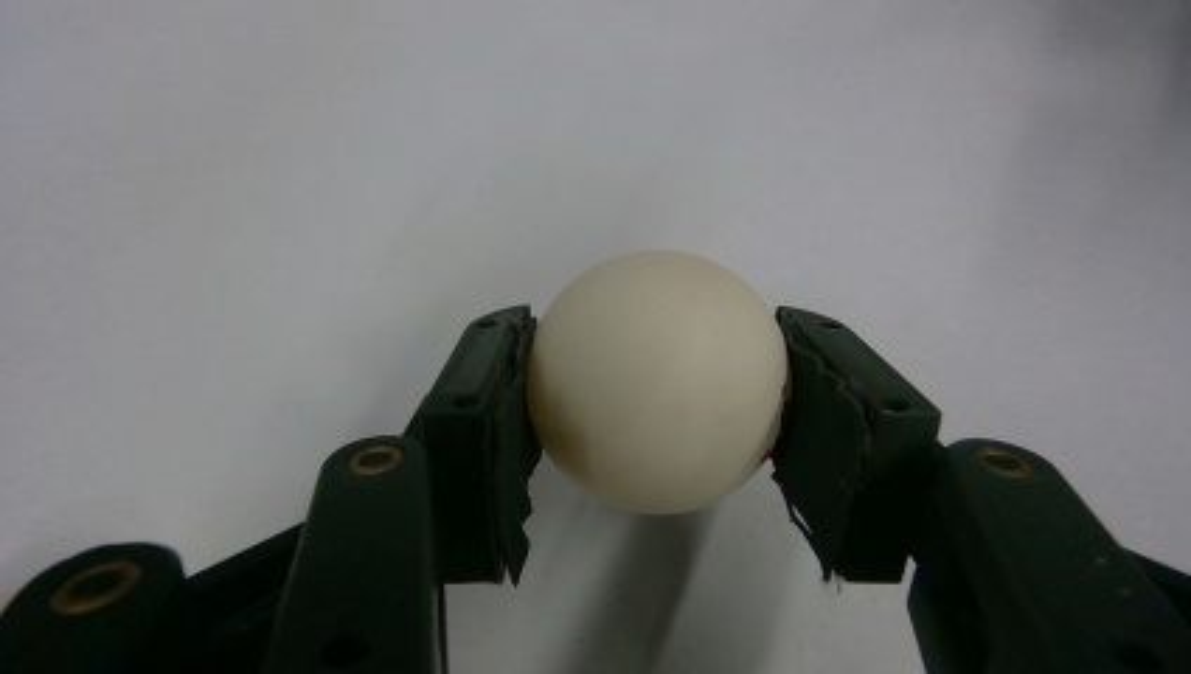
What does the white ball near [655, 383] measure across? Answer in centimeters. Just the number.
3.7
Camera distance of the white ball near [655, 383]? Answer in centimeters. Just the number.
8.0
